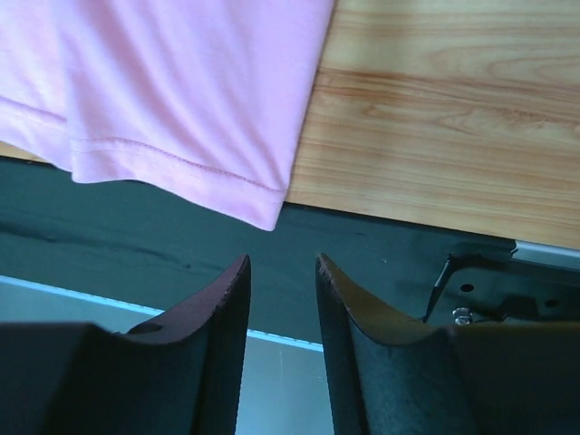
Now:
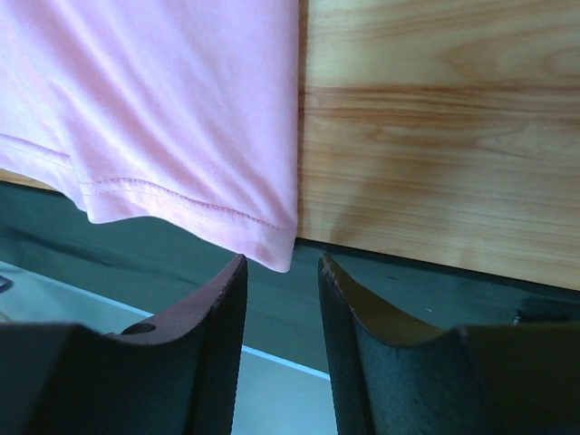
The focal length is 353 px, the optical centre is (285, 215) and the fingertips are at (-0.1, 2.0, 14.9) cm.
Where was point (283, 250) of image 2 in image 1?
[273, 210]
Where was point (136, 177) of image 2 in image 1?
[132, 138]
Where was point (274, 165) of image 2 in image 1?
[279, 132]
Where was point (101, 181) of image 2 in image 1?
[97, 139]
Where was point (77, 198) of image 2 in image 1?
[56, 157]
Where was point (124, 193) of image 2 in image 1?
[116, 154]
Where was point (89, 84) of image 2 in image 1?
[108, 40]
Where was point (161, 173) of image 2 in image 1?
[164, 135]
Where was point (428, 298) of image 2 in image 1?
[385, 250]
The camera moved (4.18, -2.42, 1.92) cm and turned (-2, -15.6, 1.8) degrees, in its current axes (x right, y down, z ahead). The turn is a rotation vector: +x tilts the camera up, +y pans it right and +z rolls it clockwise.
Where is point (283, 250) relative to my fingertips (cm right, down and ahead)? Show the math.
Same point in image 1: (273, 210)
Lens distortion: small
Without the rotation = (273, 210) rotated by (2, 15.6, -1.8) degrees = (370, 196)
Parallax in x = 370 - 283 = 87 px
Pixels from centre = 370 - 285 = 85 px
Depth = (focal length · move right - pixels from centre · move ahead) / parallax = (353 · 4.18 - 85 · 1.92) / 87 = (1475.54 - 163.2) / 87 = 1312.34 / 87 = 15.1 cm
Right of the camera = (x - centre x) · depth / focal length = (283 - 285) · 15.1 / 353 = -0.1 cm
Down from the camera = (y - centre y) · depth / focal length = (250 - 215) · 15.1 / 353 = 1.5 cm
From the fingertips = (right, down, depth) - fingertips = (-0.1, 1.5, 15.1) - (-0.1, 2.0, 14.9) = (0.0, -0.5, 0.2) cm
Between the fingers? maybe
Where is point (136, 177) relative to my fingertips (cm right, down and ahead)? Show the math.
Same point in image 1: (132, 138)
Lens distortion: small
Without the rotation = (132, 138) rotated by (2, 15.6, -1.8) degrees = (233, 134)
Parallax in x = 233 - 136 = 97 px
Pixels from centre = 233 - 285 = -52 px
Depth = (focal length · move right - pixels from centre · move ahead) / parallax = (353 · 4.18 - (-52) · 1.92) / 97 = (1475.54 - (-99.84)) / 97 = 1575.38 / 97 = 16.2 cm
Right of the camera = (x - centre x) · depth / focal length = (136 - 285) · 16.2 / 353 = -6.8 cm
Down from the camera = (y - centre y) · depth / focal length = (177 - 215) · 16.2 / 353 = -1.7 cm
From the fingertips = (right, down, depth) - fingertips = (-6.8, -1.7, 16.2) - (-0.1, 2.0, 14.9) = (-6.7, -3.7, 1.3) cm
Between the fingers? no
